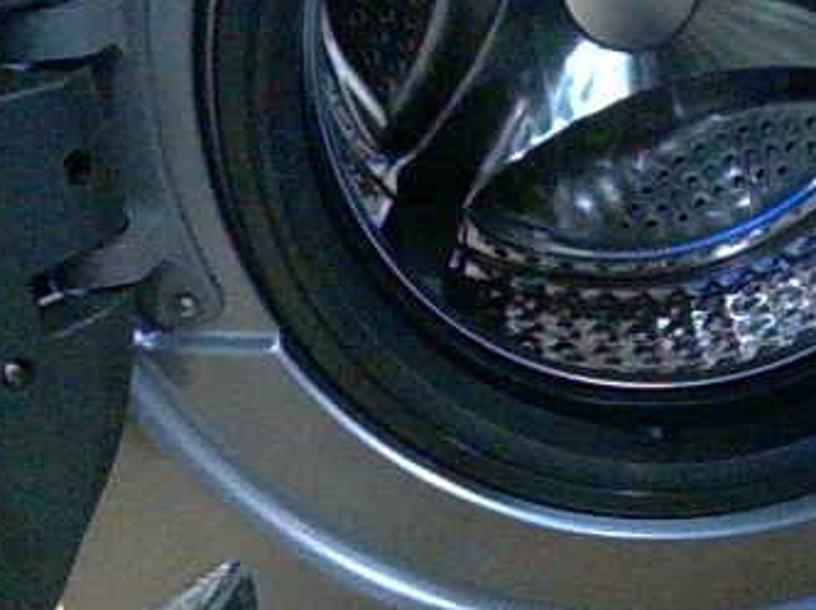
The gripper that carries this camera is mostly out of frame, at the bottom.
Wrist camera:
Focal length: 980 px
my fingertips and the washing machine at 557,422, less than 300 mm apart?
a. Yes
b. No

b

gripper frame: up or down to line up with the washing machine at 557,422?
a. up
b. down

b

